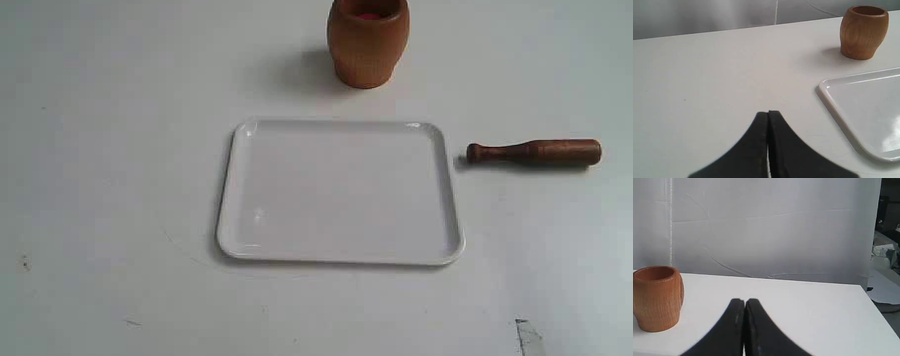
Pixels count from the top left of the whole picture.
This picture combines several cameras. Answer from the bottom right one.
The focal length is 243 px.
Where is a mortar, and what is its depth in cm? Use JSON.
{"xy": [656, 297], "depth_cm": 44.9}
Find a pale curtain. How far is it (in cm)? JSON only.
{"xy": [771, 211], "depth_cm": 76.8}
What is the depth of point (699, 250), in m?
0.845
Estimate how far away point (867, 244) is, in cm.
76.6
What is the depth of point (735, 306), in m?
0.105
